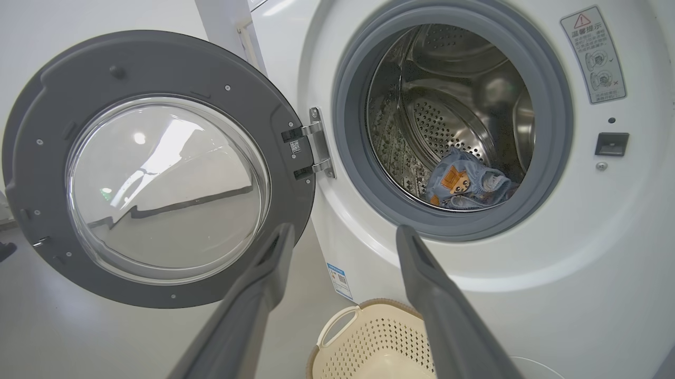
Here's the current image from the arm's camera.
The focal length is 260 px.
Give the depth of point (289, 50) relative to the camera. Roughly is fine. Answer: 16in
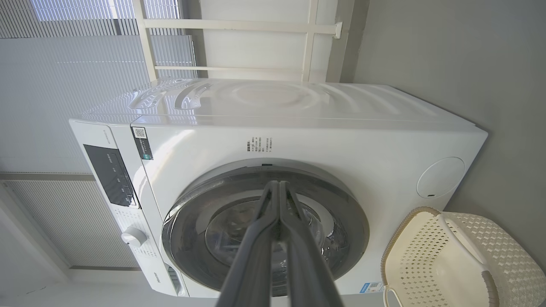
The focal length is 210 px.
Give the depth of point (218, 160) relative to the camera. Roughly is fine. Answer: 16in
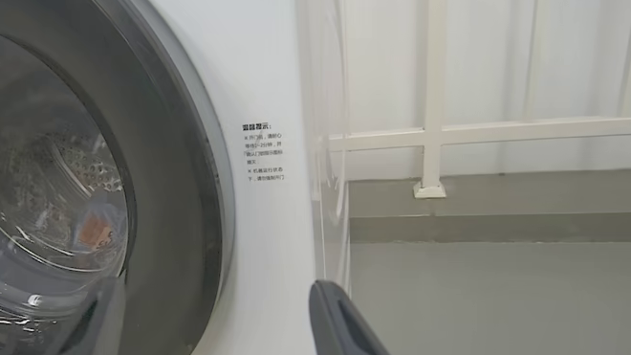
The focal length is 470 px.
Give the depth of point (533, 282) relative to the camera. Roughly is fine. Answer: 41in
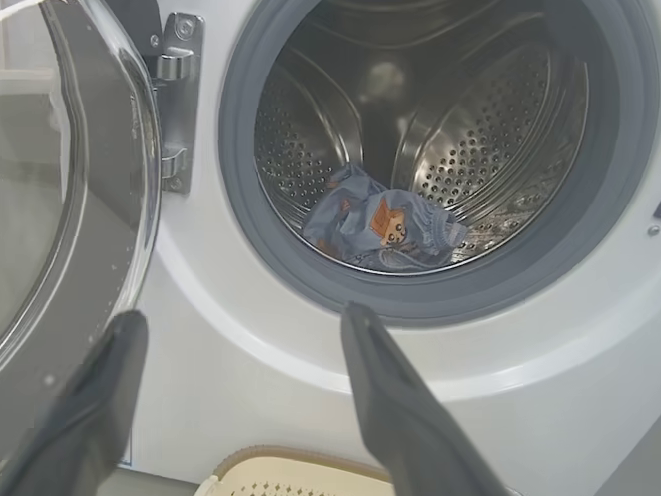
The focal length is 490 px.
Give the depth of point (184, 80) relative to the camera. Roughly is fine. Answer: 13in
